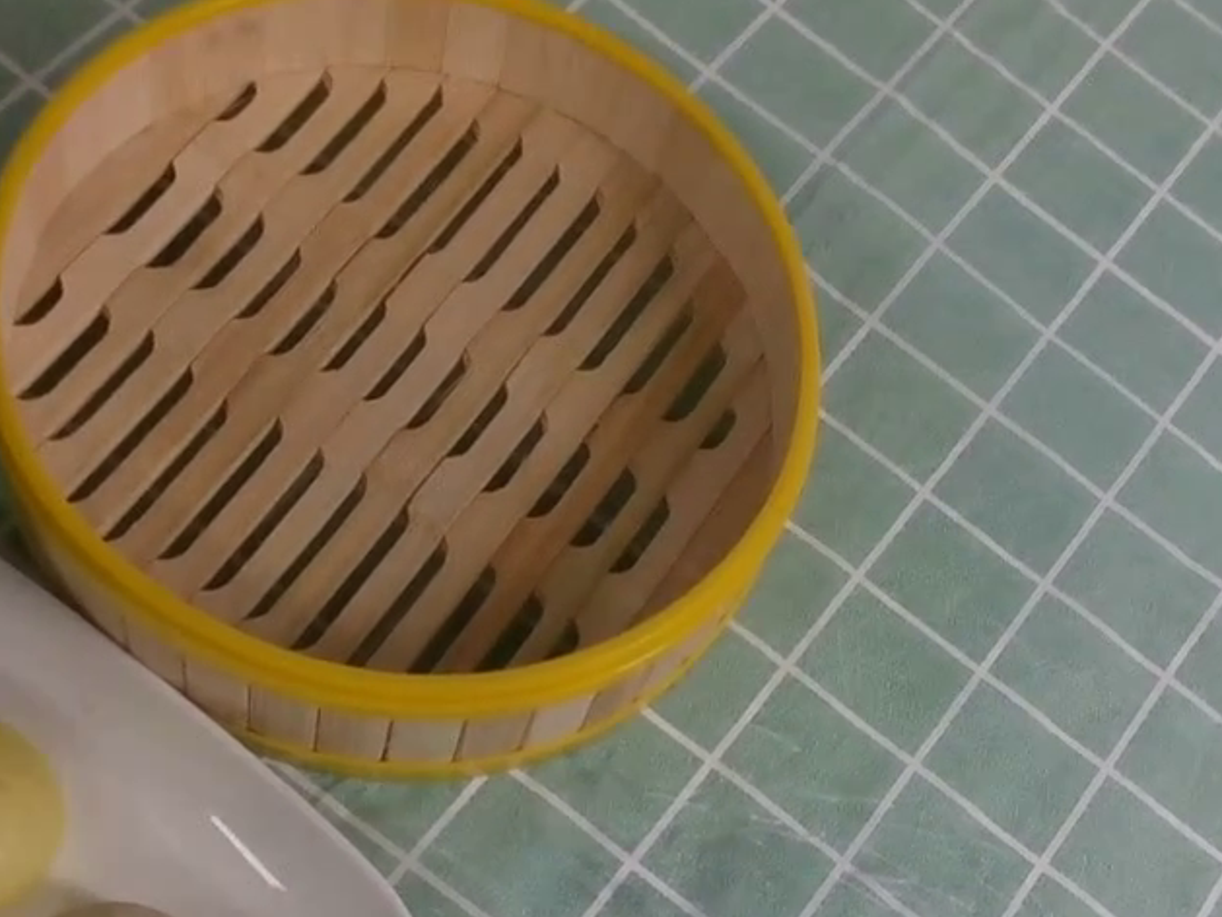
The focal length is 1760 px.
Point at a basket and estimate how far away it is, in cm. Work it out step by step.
Pixel: (401, 329)
Endpoints: (51, 104), (730, 613)
Size in pixels = sqrt((730 - 51)**2 + (613 - 104)**2) = 849 px
Real size ~ 22.3 cm
Depth = focal length * real size / size in pixels = 1760 * 22.3 / 849 = 46.2 cm
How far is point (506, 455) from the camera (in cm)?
50.0
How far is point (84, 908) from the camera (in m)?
0.426
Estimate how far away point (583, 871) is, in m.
0.490
